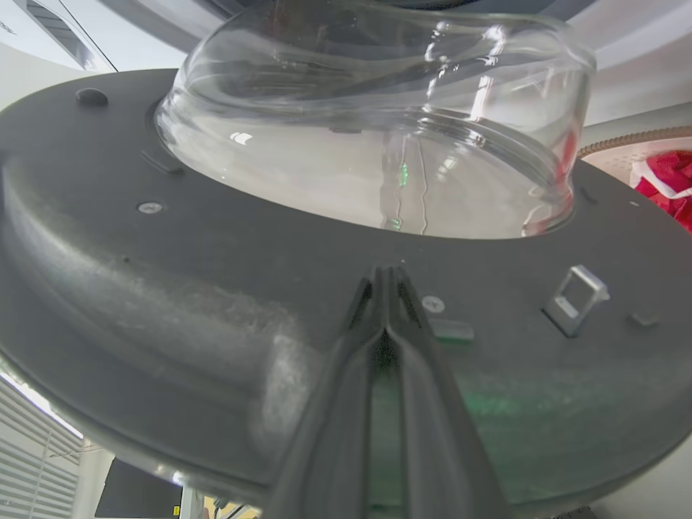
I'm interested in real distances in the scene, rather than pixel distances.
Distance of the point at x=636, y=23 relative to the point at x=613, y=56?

approximately 2.1 inches

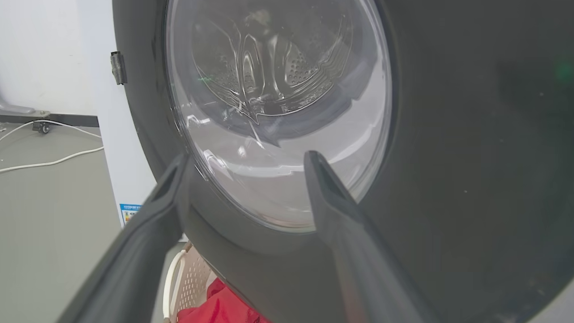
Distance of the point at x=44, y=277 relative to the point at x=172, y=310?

approximately 14.8 inches

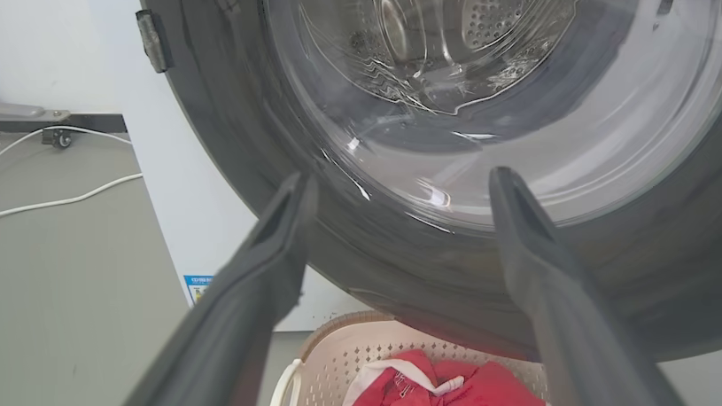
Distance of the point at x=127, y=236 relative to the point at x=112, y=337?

approximately 8.7 inches

